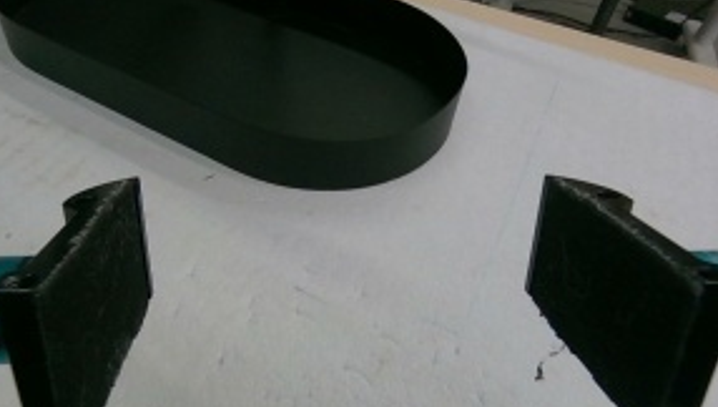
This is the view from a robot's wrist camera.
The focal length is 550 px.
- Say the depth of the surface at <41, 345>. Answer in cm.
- about 6.5 centimetres
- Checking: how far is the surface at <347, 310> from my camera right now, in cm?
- about 21.2 centimetres
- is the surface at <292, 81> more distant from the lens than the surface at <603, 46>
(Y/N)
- N
